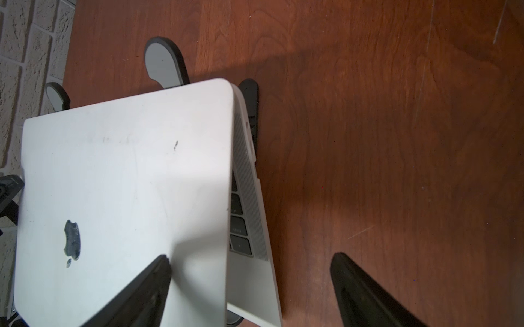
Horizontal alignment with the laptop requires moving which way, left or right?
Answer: I'm going with left.
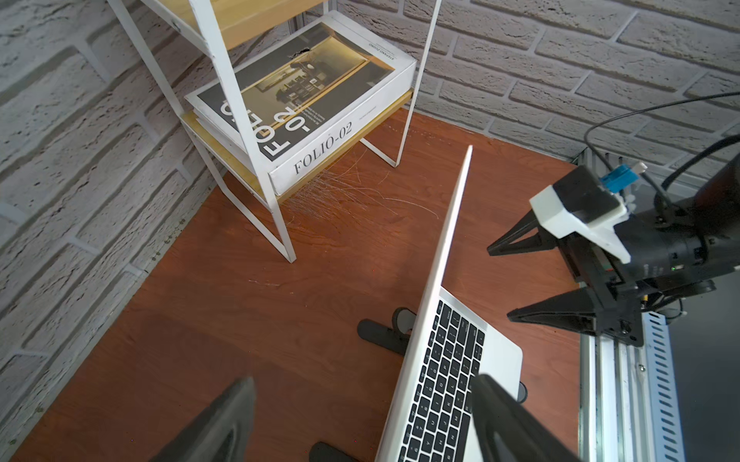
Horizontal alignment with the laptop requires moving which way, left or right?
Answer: I'm going with right.
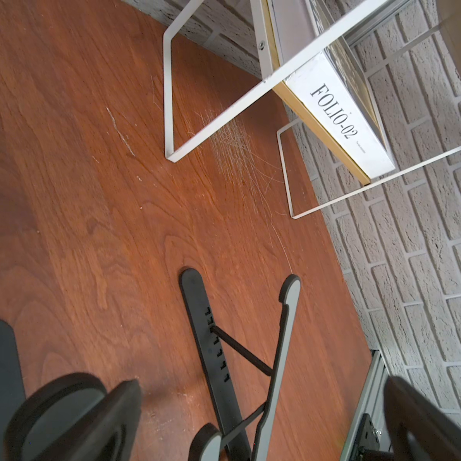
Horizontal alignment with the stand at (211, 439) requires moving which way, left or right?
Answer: I'm going with left.
